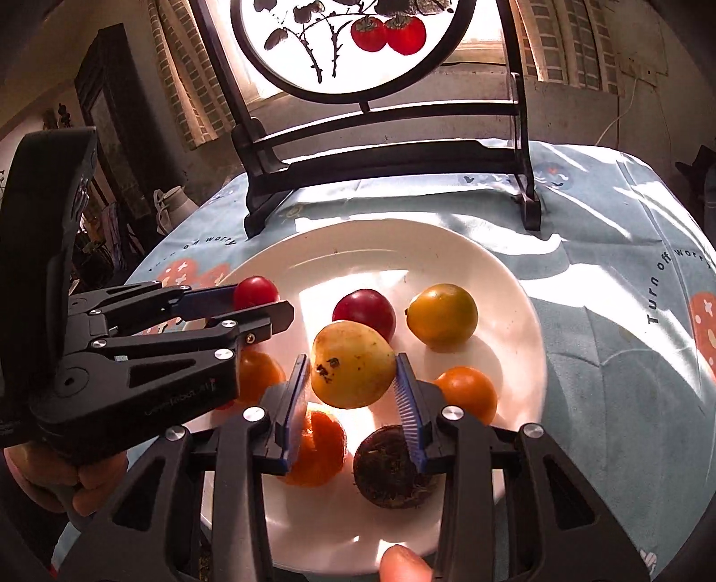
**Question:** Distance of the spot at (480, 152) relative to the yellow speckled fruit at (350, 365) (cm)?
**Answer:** Best guess: 28cm.

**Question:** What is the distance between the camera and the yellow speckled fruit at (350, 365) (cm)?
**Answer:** About 10cm from the camera.

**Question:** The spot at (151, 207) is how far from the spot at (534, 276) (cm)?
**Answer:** Close to 168cm.

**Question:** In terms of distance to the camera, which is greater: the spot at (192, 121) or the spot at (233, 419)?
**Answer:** The spot at (192, 121) is further away.

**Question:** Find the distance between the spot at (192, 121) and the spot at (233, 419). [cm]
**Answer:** 110cm or so.

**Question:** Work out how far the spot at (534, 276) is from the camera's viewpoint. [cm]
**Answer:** The camera is 19cm from the spot at (534, 276).

